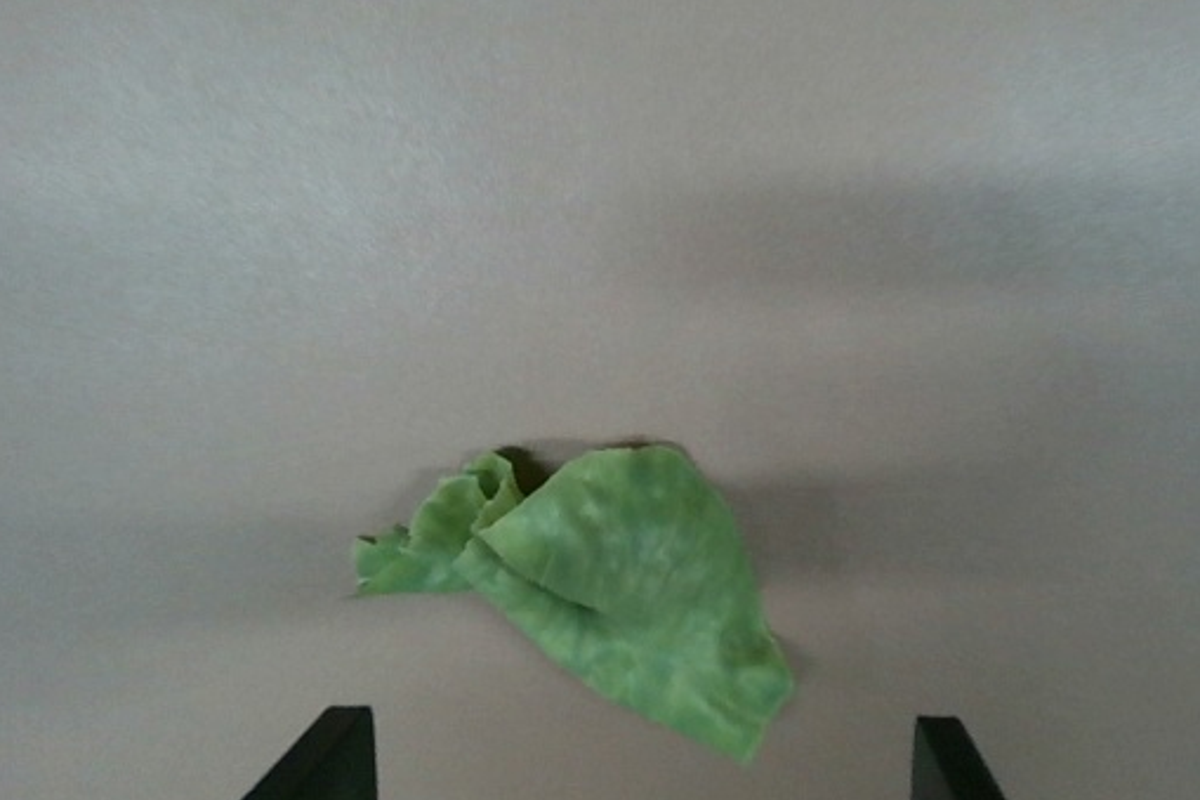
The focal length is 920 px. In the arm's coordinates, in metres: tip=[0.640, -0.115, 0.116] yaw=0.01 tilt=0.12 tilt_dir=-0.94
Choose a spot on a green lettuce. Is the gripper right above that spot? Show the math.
Green lettuce: pixel (609, 588)
Spot straight below the gripper: (641, 579)
Gap right in the picture ≈ -0.009 m
Gap up in the picture ≈ -0.002 m
Picture right, in the arm's axes = (cos(yaw), sin(yaw)) = (cos(0.01), sin(0.01)) = (1.000, 0.010)
Picture up, in the arm's axes = (-sin(yaw), cos(yaw)) = (-0.010, 1.000)
Move = gap right · picture right + gap up · picture up = -0.009 · (1.000, 0.010) + (-0.002) · (-0.010, 1.000) = (-0.009, -0.002) m
Goal = tip + move = (0.640, -0.115) + (-0.009, -0.002) = (0.631, -0.117) m
Length of the move = √((-0.009)² + (-0.002)²) = 0.009 m
Lined up (within 0.02 m)? 0.009 < 0.02, so yes
